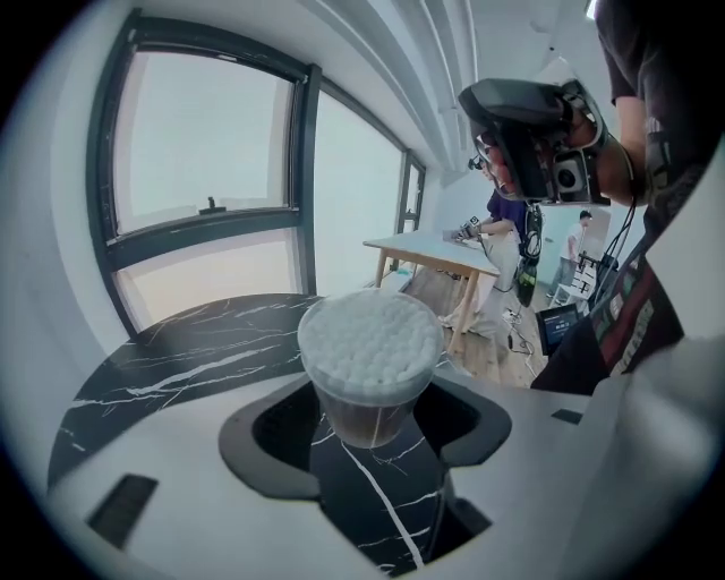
Question: Is the spot at pixel <485, 181> nearer the camera than the spot at pixel <434, 159> is?
(A) No
(B) Yes
Answer: (A) No

Question: The spot at pixel <407, 223> — depth?
(A) 4.7 m
(B) 2.6 m
(C) 1.5 m
Answer: (B) 2.6 m

Question: Which is nearest the camera out of the spot at pixel <254, 313> and the spot at pixel <281, 199>?
(A) the spot at pixel <281, 199>
(B) the spot at pixel <254, 313>
Answer: (B) the spot at pixel <254, 313>

